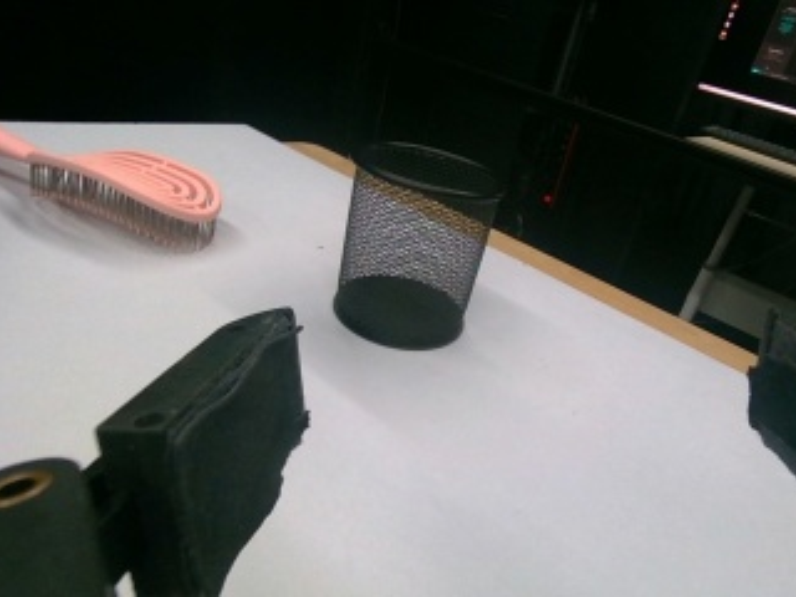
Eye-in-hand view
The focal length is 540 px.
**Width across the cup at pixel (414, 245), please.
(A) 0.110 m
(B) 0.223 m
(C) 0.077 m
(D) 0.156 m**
C

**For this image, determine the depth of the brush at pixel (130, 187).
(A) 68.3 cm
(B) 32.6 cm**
B

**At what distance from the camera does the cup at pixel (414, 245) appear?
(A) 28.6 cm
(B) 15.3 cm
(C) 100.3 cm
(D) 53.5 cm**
A

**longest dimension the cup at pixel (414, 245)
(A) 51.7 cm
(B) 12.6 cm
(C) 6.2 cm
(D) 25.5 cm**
B

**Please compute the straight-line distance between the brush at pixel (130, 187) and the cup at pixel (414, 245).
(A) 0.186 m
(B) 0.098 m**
A

